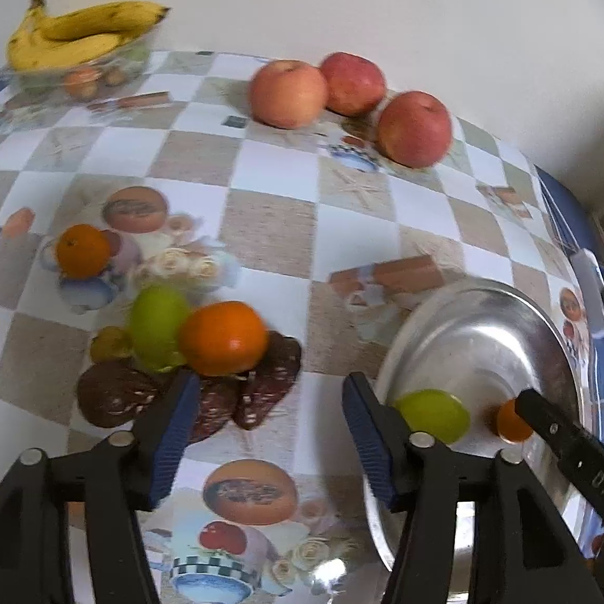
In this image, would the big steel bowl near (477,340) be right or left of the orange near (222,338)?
right
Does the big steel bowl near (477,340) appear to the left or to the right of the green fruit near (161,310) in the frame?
right
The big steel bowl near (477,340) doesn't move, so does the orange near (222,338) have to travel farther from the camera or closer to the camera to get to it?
farther
